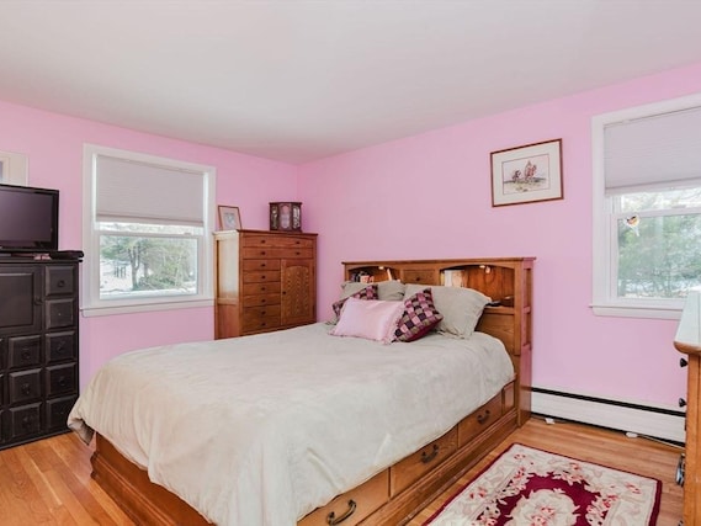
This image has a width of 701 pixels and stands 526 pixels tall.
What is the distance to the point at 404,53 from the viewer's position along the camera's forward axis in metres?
2.41

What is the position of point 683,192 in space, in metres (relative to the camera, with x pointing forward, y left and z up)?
(2.69, -2.23, 0.47)

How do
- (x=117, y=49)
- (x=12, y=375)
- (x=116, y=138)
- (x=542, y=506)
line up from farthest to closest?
1. (x=116, y=138)
2. (x=12, y=375)
3. (x=117, y=49)
4. (x=542, y=506)

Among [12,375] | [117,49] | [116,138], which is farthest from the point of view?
[116,138]

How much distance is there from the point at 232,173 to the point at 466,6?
3174 mm

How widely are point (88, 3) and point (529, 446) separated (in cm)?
348

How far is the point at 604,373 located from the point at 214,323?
3.56 metres

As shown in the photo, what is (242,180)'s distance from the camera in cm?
462

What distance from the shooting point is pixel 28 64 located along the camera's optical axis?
2.58 meters

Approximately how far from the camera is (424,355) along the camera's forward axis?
2.36 metres

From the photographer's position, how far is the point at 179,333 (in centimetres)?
410

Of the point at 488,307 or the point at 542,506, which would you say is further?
the point at 488,307

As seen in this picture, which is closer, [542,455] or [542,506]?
[542,506]

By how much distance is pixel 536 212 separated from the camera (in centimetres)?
323

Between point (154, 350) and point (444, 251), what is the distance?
2.47 meters

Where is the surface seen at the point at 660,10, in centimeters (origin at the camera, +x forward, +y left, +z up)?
(197, -153, 124)

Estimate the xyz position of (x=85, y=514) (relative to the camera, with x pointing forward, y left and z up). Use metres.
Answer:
(2.07, 1.29, -1.23)

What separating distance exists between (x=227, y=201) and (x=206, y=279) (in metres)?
0.86

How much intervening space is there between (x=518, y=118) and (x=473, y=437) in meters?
2.46

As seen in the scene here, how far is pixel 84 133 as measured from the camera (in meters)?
3.55

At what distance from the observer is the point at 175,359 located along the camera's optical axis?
232 centimetres

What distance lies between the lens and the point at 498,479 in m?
2.26

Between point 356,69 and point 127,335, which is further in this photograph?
point 127,335
